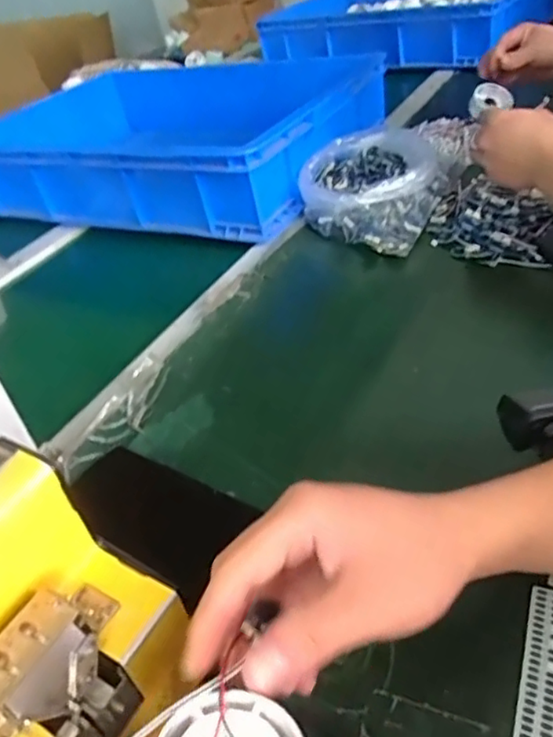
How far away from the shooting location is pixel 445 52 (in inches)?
45.40

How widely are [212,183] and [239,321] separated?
0.630 feet

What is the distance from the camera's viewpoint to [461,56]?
1141 mm

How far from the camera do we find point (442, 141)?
0.85m

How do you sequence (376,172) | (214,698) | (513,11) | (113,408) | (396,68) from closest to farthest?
1. (214,698)
2. (113,408)
3. (376,172)
4. (513,11)
5. (396,68)

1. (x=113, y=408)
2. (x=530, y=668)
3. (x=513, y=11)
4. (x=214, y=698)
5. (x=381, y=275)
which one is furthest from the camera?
(x=513, y=11)

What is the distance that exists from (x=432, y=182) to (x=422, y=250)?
10.9 cm

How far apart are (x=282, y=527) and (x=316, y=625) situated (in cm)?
4.1

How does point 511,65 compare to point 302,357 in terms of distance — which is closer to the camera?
point 302,357

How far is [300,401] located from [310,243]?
0.26 m

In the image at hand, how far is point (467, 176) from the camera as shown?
0.79m

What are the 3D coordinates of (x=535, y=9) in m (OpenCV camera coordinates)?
(0.525, -0.728, 1.160)

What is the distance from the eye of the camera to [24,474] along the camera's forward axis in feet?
0.94

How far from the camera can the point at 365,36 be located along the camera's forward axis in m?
1.24

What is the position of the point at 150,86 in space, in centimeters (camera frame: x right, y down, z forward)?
(-24.0, -53.8, 112.7)

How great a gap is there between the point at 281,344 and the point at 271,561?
34.9 cm

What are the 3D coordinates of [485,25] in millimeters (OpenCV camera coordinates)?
(394, -646, 1083)

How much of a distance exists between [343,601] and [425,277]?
474 mm

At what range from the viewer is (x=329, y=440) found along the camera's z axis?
1.717ft

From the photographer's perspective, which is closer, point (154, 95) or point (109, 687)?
point (109, 687)

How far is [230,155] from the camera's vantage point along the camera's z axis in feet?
2.17

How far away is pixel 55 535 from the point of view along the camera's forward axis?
305 millimetres
